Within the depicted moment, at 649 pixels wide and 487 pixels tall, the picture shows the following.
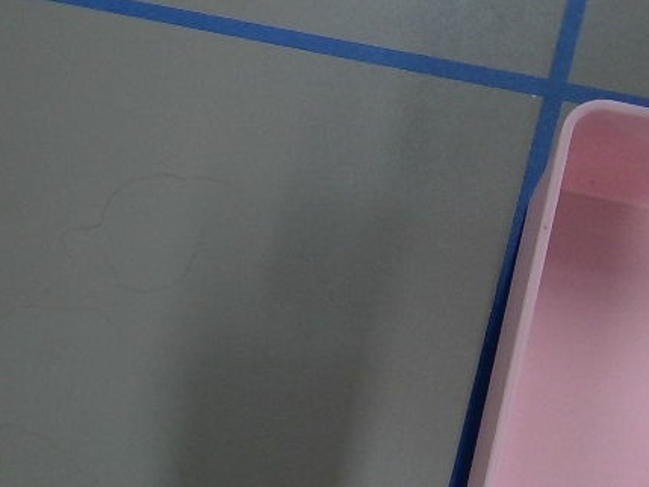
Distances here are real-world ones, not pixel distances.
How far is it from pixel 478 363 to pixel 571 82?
0.523 feet

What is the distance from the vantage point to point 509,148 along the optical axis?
0.386m

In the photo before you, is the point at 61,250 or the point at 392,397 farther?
the point at 61,250

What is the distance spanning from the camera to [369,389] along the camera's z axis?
374 millimetres

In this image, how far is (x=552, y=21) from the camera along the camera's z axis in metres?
0.395

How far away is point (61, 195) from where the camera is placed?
406 millimetres

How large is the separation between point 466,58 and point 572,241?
116 mm

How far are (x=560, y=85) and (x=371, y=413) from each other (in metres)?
0.204

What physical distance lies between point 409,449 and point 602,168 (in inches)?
6.70

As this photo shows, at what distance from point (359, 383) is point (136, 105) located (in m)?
0.206

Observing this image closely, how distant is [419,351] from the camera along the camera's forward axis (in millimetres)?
375

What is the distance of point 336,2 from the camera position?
0.408 meters

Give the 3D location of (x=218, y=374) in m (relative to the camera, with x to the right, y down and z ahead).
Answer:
(-0.059, 0.073, 0.383)

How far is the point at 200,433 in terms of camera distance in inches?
14.92

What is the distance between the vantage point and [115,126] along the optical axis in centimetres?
40.9

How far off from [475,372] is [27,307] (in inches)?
10.07

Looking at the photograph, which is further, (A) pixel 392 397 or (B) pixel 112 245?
(B) pixel 112 245

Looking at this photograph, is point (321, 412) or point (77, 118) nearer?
point (321, 412)

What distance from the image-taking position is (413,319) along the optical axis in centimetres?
37.7

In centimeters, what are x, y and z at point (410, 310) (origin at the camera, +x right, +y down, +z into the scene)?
(4.6, 3.6, 37.8)

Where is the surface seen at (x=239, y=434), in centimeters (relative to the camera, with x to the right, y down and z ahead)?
(-4.6, 10.5, 37.7)
